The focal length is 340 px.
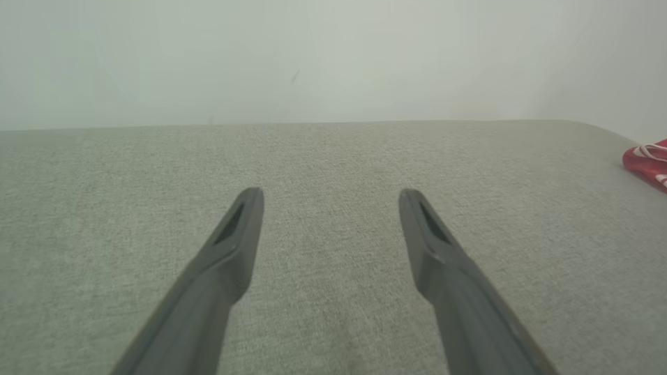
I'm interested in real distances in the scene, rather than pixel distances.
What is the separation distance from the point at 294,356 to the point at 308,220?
0.08m

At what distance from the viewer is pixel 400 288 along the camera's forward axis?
0.547 feet

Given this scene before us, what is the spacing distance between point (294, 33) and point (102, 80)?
256mm

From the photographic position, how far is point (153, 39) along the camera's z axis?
40.6 centimetres

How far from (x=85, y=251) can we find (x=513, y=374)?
17.5 centimetres

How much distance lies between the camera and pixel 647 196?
0.30m

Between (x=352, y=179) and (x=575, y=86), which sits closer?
(x=352, y=179)

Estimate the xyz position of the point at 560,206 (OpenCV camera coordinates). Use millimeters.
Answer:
(171, 14, 258)

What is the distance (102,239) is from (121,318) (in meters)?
0.05

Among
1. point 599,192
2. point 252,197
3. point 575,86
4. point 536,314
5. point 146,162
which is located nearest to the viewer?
point 252,197

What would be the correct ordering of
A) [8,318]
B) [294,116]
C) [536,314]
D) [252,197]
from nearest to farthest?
[252,197] → [8,318] → [536,314] → [294,116]

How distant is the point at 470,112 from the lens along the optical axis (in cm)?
67.2

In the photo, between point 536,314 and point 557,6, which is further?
point 557,6

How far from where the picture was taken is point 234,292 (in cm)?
8.1

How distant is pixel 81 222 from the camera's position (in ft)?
0.55

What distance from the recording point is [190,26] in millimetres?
414

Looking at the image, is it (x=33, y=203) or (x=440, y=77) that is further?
(x=440, y=77)

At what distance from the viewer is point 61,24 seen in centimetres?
36.1

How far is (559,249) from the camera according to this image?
21.4 centimetres

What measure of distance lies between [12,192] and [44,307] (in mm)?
99

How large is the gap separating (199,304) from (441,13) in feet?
1.94

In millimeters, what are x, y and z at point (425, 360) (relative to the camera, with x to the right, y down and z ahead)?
(38, 71, 138)

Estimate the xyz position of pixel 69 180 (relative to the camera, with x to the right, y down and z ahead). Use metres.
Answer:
(-0.161, -0.004, 0.195)
